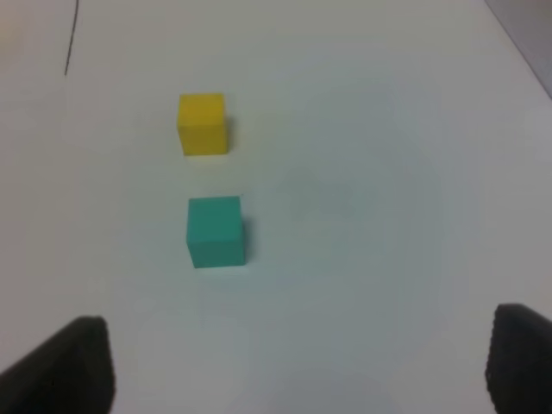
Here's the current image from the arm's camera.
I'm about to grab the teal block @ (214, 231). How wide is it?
~41mm
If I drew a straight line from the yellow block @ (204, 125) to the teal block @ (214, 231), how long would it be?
~117mm
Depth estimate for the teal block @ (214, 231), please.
~373mm
